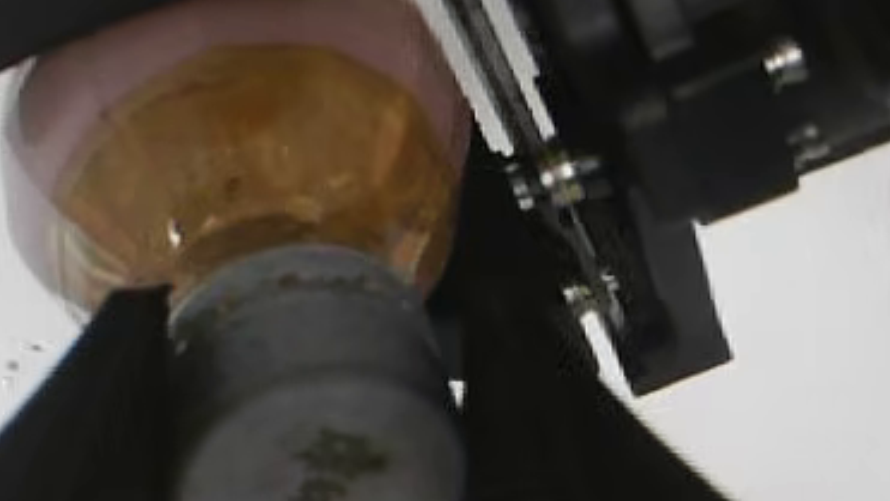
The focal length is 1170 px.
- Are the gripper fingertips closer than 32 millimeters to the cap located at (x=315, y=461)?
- Yes.
